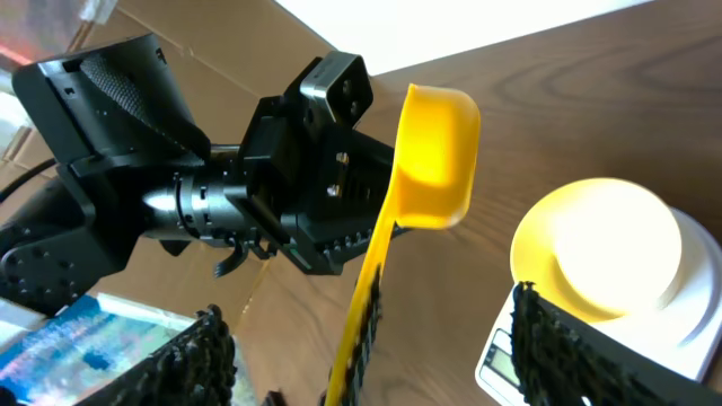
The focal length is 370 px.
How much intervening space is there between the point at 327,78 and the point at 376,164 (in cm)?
6.6

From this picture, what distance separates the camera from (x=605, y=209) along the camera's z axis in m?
0.299

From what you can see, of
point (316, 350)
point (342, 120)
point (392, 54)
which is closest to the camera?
point (342, 120)

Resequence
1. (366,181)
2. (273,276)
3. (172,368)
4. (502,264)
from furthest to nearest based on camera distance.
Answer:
(273,276) → (502,264) → (366,181) → (172,368)

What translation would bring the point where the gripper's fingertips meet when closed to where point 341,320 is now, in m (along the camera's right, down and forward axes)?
(-0.027, 0.170, 0.531)

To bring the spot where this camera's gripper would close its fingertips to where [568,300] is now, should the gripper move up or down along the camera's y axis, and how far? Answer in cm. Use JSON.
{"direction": "down", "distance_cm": 4.9}

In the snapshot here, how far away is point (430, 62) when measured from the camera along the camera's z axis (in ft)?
2.622

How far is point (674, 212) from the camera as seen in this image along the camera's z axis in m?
0.287

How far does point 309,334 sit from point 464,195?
61.2 cm

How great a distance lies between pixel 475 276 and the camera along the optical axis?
45.0cm

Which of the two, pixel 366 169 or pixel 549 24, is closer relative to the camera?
pixel 366 169

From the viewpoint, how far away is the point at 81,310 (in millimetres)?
832

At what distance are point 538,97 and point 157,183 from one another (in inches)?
18.98

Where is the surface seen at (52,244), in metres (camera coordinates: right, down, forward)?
(-0.163, 0.023, 0.194)

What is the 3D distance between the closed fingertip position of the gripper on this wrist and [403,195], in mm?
61

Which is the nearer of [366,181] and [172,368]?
[172,368]

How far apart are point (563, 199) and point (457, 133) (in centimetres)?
22.6

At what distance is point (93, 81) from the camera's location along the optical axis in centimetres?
17.3

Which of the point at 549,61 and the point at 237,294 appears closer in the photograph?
the point at 549,61

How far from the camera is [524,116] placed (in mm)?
506

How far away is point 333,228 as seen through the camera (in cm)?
17.9

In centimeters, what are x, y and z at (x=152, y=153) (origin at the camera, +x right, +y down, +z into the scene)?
(-11.1, -2.6, 19.7)

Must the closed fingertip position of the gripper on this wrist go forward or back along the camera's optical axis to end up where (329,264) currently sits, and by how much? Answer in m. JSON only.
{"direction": "forward", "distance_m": 0.108}

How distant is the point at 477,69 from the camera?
64.4cm

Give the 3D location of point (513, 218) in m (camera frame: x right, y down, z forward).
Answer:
(0.190, 0.021, 0.444)

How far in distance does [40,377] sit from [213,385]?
1062 millimetres

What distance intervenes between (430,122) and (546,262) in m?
0.254
